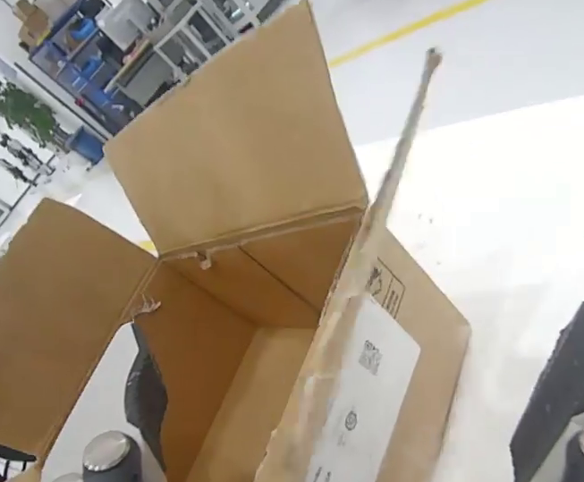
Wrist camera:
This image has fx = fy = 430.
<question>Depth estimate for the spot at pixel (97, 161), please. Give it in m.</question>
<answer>Approximately 6.296 m.</answer>
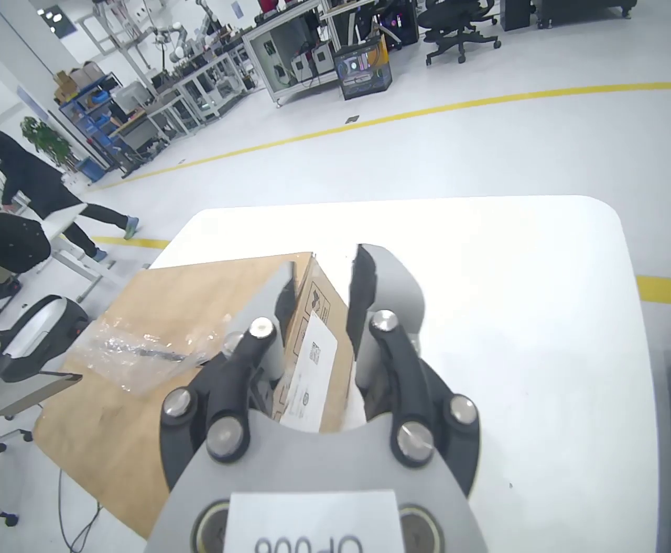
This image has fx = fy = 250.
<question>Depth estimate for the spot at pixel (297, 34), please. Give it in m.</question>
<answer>Approximately 2.795 m.</answer>
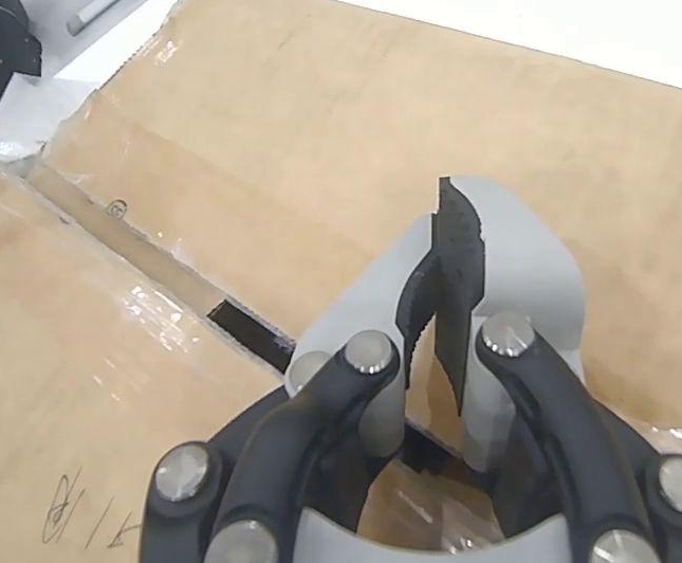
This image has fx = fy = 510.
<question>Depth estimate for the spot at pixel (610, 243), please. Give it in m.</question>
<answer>Approximately 0.114 m.</answer>
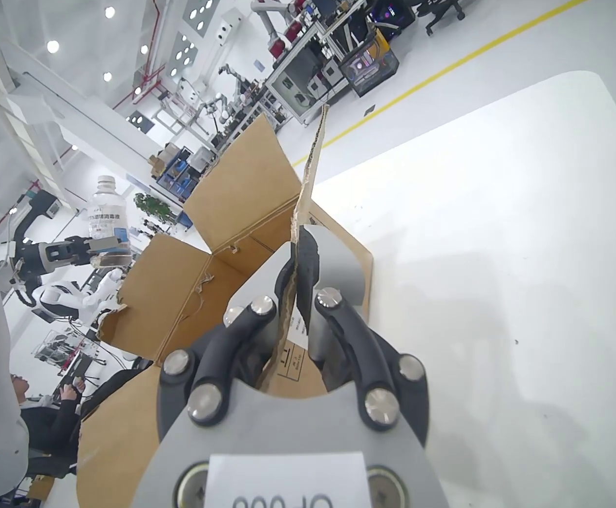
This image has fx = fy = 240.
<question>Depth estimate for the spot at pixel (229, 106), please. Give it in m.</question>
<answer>Approximately 4.677 m.</answer>
